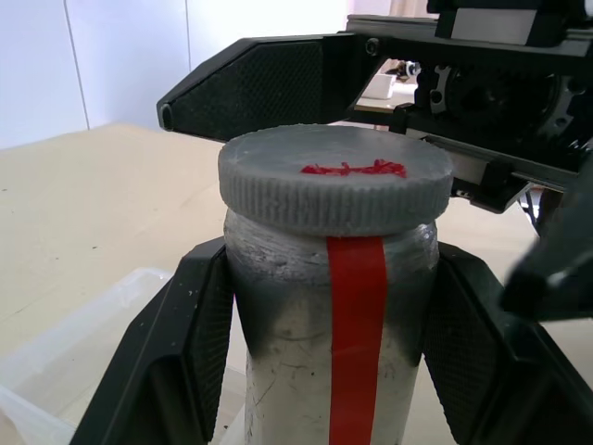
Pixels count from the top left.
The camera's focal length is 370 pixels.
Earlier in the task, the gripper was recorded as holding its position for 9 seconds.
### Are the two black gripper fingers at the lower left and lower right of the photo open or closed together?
The gripper fingers are open, with a space between them occupied by the container.

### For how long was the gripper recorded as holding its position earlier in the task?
The gripper was recorded as holding its position for 9 seconds.

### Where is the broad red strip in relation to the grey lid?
The broad red strip is under the grey lid, on the side of the container.

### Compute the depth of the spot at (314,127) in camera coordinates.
92 millimeters

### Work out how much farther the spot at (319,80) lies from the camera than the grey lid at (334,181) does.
43 millimeters

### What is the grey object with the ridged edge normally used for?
Closing a container

